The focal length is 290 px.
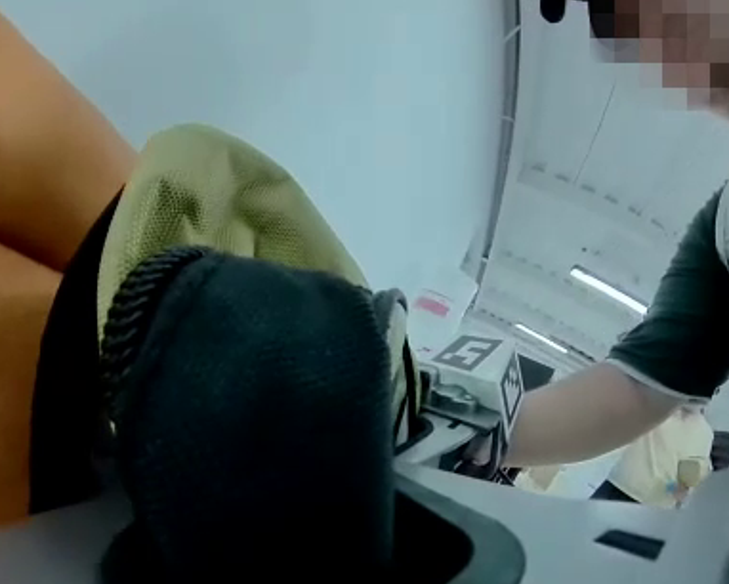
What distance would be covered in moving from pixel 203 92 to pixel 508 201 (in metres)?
2.79

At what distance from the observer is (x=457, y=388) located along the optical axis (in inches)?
9.82

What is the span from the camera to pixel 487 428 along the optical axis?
0.681 feet

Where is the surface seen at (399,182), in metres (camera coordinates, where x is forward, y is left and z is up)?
(0.915, -0.118, 0.353)

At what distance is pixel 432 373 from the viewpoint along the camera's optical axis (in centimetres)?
26.7

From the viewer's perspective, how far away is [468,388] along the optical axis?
9.48 inches

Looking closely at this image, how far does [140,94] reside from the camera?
0.804ft

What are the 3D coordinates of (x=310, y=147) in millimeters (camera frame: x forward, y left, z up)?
(532, 99, 285)

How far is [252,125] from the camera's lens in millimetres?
404

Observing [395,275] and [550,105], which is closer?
[395,275]

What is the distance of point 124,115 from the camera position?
240mm

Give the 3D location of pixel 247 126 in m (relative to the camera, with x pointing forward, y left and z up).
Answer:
(0.397, 0.174, 0.263)

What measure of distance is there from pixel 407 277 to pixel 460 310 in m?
0.29

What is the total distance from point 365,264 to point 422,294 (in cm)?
54.3

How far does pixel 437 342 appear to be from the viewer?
4.320ft

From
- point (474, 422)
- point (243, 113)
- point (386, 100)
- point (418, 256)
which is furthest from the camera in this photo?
point (418, 256)

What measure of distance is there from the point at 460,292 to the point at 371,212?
0.71 meters

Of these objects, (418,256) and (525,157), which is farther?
(525,157)

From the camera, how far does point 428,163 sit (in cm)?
104.9

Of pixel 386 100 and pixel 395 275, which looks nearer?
pixel 386 100

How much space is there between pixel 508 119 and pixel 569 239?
4.671 feet

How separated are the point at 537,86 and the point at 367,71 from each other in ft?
5.72

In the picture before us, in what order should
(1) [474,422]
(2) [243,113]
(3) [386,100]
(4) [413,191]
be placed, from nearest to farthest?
(1) [474,422] < (2) [243,113] < (3) [386,100] < (4) [413,191]
